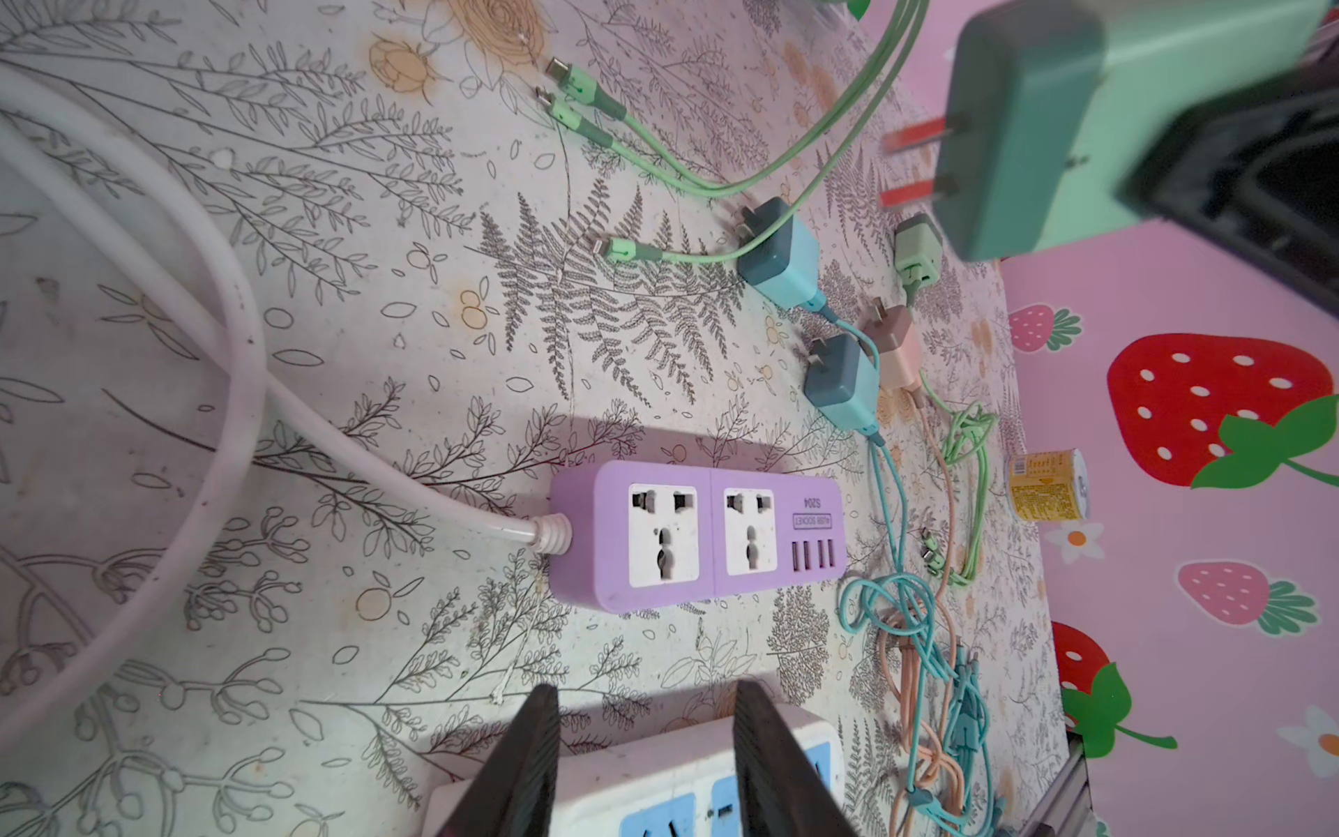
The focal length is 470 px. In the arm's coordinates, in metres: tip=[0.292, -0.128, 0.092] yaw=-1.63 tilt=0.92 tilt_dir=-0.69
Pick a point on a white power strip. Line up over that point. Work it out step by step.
White power strip: pixel (653, 768)
Going straight down, the gripper lands at: (490, 648)
Error right in the picture ≈ 0.051 m
Error up in the picture ≈ -0.040 m
Picture right, in the arm's axes = (cos(yaw), sin(yaw)) = (cos(-1.63), sin(-1.63)) = (-0.059, -0.998)
Picture up, in the arm's axes = (-sin(yaw), cos(yaw)) = (0.998, -0.059)
Move = error right × picture right + error up × picture up = 0.051 × (-0.059, -0.998) + (-0.040) × (0.998, -0.059) = (-0.043, -0.049) m
Target = tip + move = (0.292, -0.128) + (-0.043, -0.049) = (0.249, -0.177) m
Length of the move = √((-0.043)² + (-0.049)²) = 0.065 m
Lined up before moving (within 0.02 m)? 0.065 ≥ 0.02, so no
